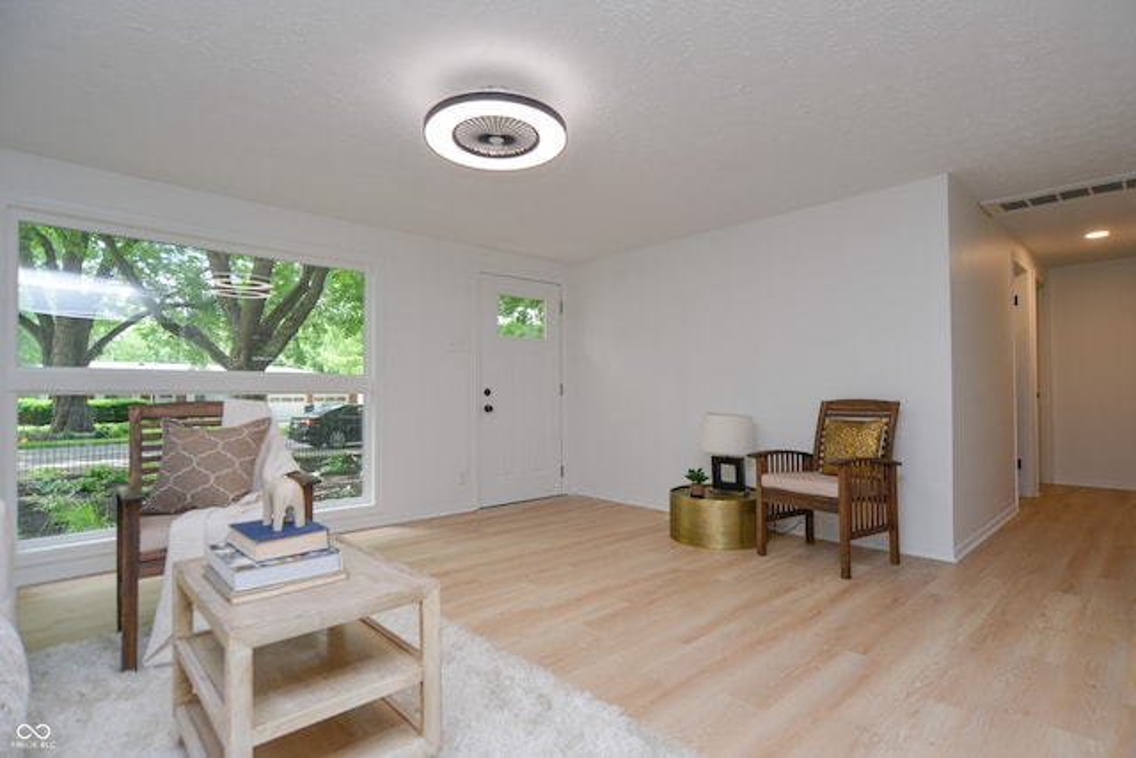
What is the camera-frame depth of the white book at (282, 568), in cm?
145.9
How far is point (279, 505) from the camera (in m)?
1.551
